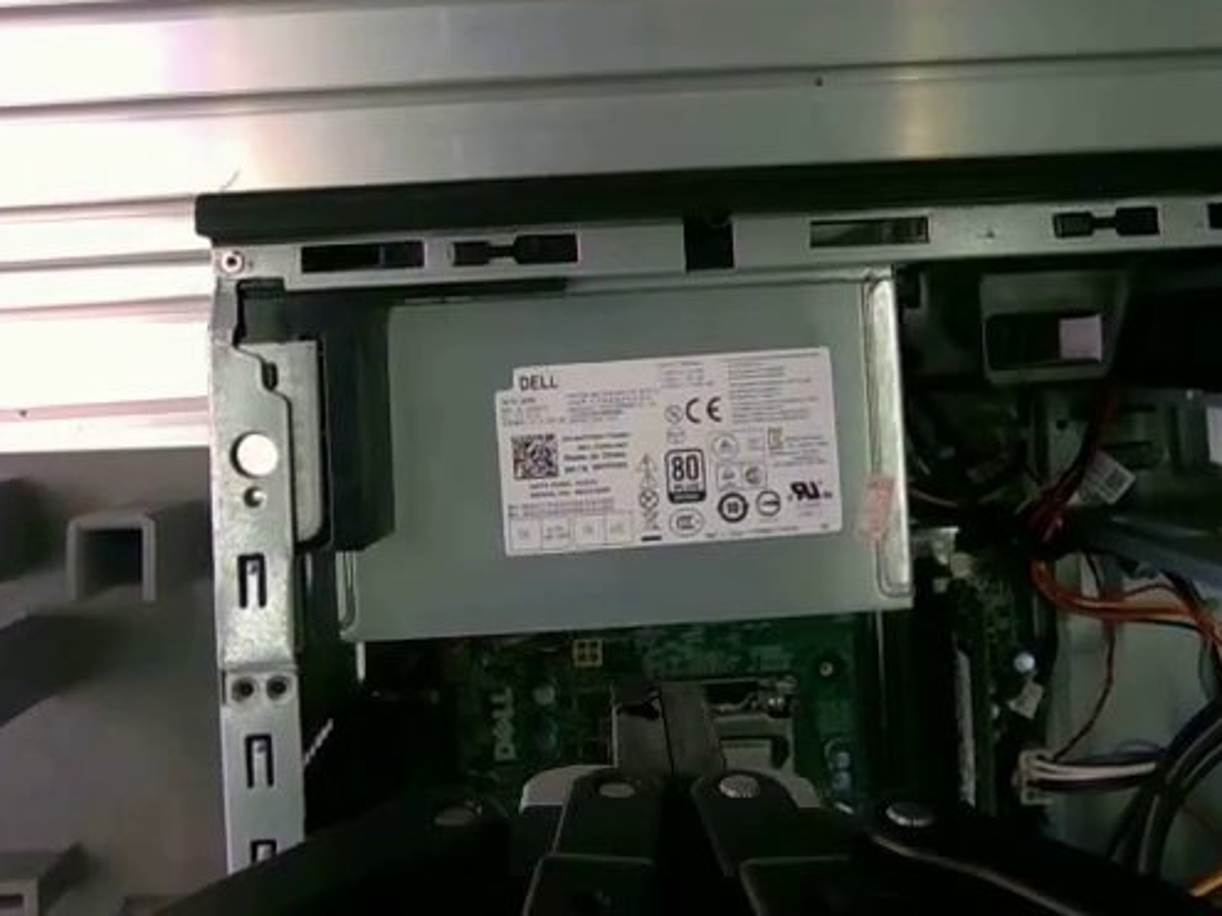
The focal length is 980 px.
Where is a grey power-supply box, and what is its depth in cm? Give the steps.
Position in the image: (677, 453)
Endpoints: (393, 471), (901, 439)
Apparent size = sqrt((901 - 393)**2 + (471 - 439)**2) = 509 px
Physical size ~ 11.6 cm
Distance from the camera = focal length * physical size / apparent size = 980 * 11.6 / 509 = 22.3 cm
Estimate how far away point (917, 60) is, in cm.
38.9
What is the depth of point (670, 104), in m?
0.39
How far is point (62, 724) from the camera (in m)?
0.36
